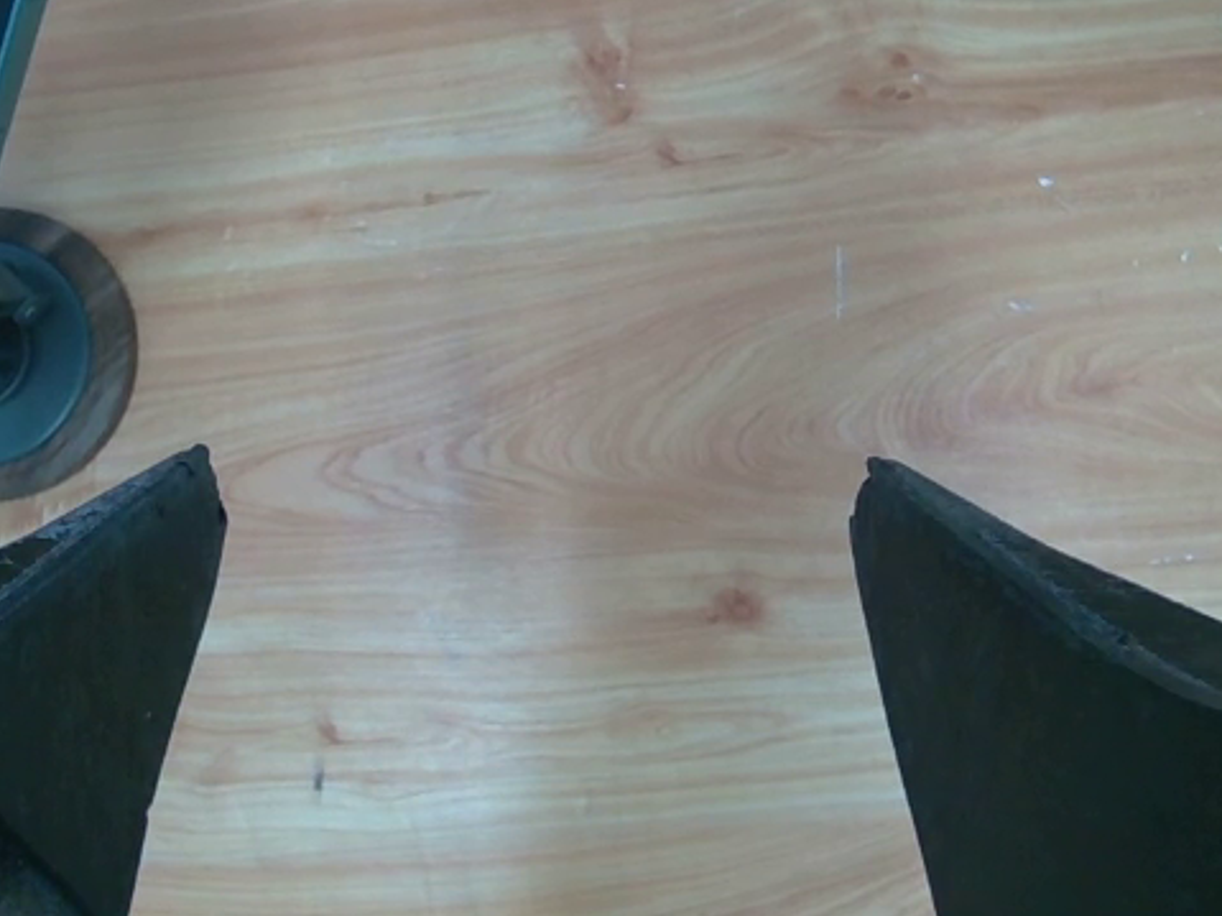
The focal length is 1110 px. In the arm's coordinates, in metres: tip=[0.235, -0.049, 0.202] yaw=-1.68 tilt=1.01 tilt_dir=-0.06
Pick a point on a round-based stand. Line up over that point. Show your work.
Round-based stand: at (34, 389)
Where the gripper would land: (581, 480)
Error right in the image ~ -0.169 m
Error up in the image ~ 0.026 m
Image right, in the arm's axes = (cos(yaw), sin(yaw)) = (cos(-1.68), sin(-1.68)) = (-0.109, -0.994)
Image up, in the arm's axes = (-sin(yaw), cos(yaw)) = (0.994, -0.109)
Move = error right * image right + error up * image up = -0.169 * (-0.109, -0.994) + 0.026 * (0.994, -0.109) = (0.044, 0.165) m
Goal = tip + move = (0.235, -0.049) + (0.044, 0.165) = (0.279, 0.116) m
Distance to move = sqrt(0.044**2 + 0.165**2) = 0.171 m
Lined up before moving (within 0.02 m)? 0.171 >= 0.02, so no
